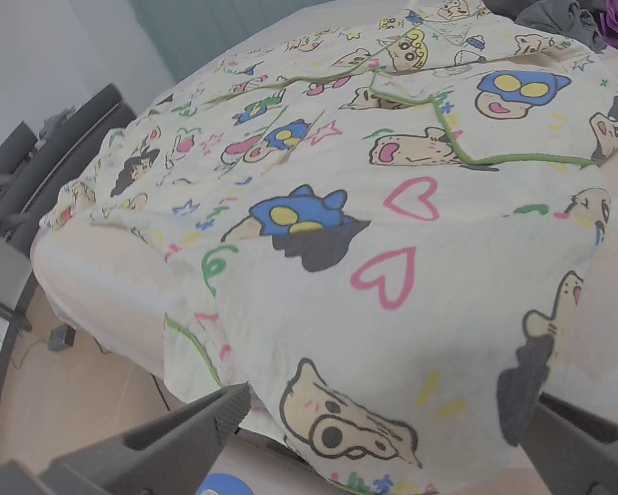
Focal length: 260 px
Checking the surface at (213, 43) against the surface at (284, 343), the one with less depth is the surface at (284, 343).
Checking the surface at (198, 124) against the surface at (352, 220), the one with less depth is the surface at (352, 220).
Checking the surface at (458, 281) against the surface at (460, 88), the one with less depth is the surface at (458, 281).
